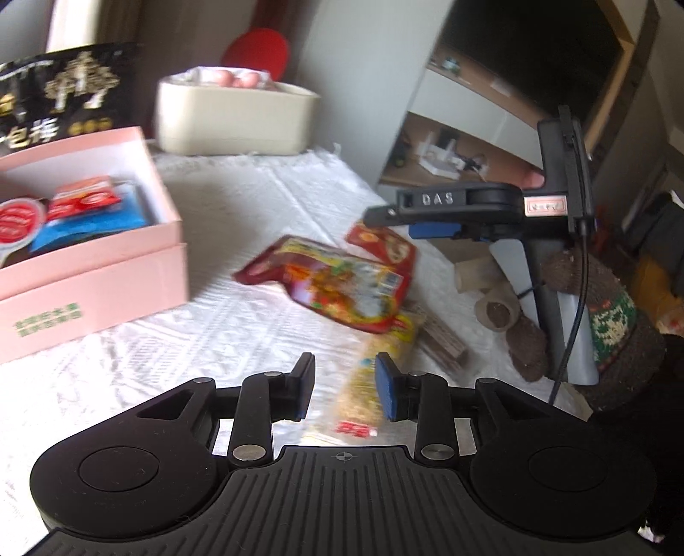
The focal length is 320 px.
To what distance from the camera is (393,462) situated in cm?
5.9

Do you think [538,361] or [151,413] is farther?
[538,361]

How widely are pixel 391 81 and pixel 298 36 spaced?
1.185ft

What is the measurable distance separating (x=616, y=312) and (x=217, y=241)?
323 mm

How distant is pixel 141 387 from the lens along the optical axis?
5.89 inches

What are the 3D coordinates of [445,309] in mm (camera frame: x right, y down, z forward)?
(96, 25, 290)

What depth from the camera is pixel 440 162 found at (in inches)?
64.75

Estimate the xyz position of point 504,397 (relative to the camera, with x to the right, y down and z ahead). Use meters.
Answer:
(0.049, 0.035, 0.083)

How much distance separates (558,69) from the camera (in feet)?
4.023

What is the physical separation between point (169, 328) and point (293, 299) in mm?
88

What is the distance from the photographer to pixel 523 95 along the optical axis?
133.1 cm

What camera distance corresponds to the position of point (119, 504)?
0.037 metres

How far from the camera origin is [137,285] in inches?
6.43

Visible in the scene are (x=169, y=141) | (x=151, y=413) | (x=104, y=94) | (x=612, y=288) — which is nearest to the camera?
(x=151, y=413)

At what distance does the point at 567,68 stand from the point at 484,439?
2.202 metres

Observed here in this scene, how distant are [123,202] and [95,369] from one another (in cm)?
12.7

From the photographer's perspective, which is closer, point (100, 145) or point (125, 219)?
point (125, 219)

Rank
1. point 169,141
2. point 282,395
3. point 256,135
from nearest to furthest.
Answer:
point 282,395 < point 169,141 < point 256,135

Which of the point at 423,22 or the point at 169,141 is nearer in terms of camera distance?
the point at 169,141

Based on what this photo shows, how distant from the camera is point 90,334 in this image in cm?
15.6

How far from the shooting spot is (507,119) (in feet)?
4.129

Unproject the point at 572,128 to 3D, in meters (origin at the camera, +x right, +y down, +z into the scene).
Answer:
(0.147, -0.098, 0.147)

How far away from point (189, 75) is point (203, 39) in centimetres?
39.5
